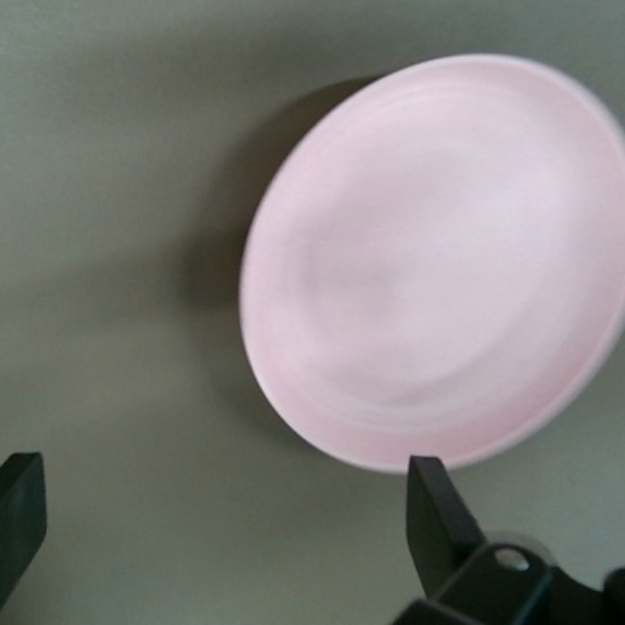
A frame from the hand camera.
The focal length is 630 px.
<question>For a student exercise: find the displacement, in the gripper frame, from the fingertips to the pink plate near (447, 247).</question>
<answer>To get to the pink plate near (447, 247): 9.8 cm to the right, 5.5 cm up and 14.3 cm forward.</answer>
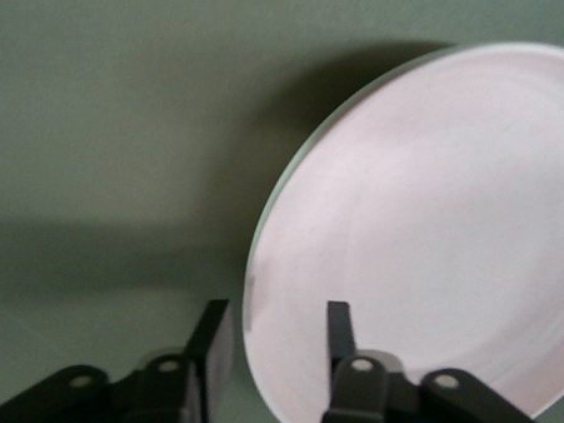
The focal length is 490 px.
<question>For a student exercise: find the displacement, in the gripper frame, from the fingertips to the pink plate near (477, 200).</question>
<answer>To get to the pink plate near (477, 200): 8.3 cm to the right, 4.3 cm up and 4.7 cm forward.</answer>
